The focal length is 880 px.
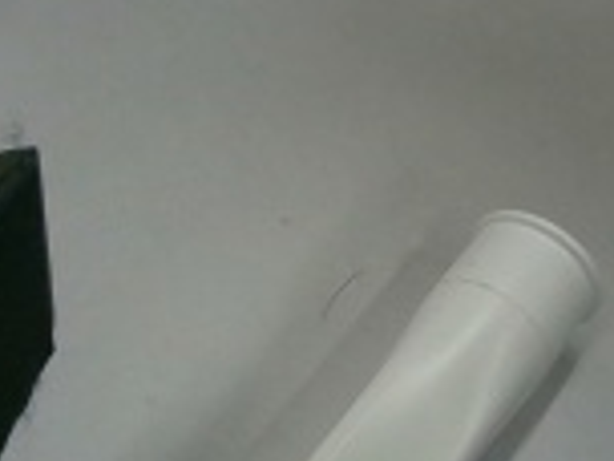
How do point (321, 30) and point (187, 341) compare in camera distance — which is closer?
point (187, 341)

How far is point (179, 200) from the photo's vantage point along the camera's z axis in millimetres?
177

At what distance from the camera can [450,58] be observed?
0.215 metres

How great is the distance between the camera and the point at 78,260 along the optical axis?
16.6cm

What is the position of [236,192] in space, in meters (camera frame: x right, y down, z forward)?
(-0.015, -0.008, 0.181)

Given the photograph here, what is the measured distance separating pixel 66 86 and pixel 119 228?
0.038 metres

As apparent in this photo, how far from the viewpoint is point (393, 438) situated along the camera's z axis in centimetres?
13.5

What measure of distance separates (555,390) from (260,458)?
58 millimetres

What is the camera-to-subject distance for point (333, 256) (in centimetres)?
17.7

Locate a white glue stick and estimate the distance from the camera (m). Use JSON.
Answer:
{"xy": [405, 446], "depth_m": 0.135}

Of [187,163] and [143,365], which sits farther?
[187,163]

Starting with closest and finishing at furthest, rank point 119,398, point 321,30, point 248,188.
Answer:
1. point 119,398
2. point 248,188
3. point 321,30

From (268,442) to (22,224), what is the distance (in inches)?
3.07

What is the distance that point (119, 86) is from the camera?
0.191 meters

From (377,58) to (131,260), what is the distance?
0.081 m

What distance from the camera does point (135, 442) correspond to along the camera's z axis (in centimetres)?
15.0

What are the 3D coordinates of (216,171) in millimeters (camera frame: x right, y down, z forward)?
(-19, -12, 183)

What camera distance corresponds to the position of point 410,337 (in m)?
0.148
